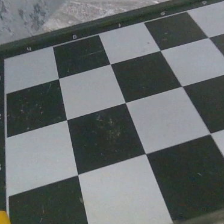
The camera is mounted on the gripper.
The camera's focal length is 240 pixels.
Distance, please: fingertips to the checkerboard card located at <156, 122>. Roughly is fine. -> Around 7 cm, I'd say.
